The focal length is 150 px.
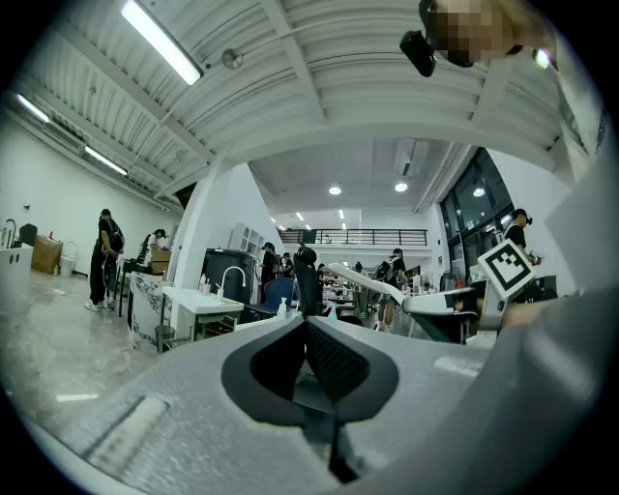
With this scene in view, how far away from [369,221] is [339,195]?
1853 mm

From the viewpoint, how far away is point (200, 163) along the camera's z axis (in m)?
2.04

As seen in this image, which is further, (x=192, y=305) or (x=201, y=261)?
(x=201, y=261)

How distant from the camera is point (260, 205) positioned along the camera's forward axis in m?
4.09

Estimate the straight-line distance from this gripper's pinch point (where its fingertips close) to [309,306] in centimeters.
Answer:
106.3

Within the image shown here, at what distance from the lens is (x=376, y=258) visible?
5.89 metres

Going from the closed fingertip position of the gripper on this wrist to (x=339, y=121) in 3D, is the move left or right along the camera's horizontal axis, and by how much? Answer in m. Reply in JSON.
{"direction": "right", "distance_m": 0.355}

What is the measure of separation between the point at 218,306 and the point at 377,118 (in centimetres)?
228.8

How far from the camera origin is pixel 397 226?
19.516 ft

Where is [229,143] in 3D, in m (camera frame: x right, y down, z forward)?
(-1.171, -1.574, 1.810)

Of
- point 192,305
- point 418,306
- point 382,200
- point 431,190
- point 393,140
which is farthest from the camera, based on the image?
point 382,200

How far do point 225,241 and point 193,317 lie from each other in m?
2.39

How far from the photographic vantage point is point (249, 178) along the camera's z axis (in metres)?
3.55

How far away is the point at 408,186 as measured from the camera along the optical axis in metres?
5.32

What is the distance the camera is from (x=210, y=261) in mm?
1659

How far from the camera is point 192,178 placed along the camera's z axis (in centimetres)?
223.2

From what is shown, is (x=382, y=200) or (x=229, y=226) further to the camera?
(x=382, y=200)

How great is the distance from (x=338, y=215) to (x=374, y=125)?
5.90 meters

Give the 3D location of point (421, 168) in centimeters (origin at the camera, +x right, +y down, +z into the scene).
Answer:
(428.5, -291.4, 425.8)

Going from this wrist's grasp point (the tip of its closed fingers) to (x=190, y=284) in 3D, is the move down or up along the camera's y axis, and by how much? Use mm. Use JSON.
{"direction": "down", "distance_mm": 392}

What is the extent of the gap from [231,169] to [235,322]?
6.850 feet

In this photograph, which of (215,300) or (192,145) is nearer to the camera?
(215,300)

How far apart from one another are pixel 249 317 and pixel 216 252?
3.089ft

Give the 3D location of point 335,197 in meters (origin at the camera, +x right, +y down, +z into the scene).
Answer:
(1.352, -2.313, 6.654)

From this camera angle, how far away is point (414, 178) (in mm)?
4864

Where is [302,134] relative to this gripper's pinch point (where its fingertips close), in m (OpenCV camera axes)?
(-0.057, -1.330, 1.321)

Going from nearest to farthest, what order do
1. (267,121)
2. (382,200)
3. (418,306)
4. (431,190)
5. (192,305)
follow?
1. (418,306)
2. (192,305)
3. (267,121)
4. (431,190)
5. (382,200)
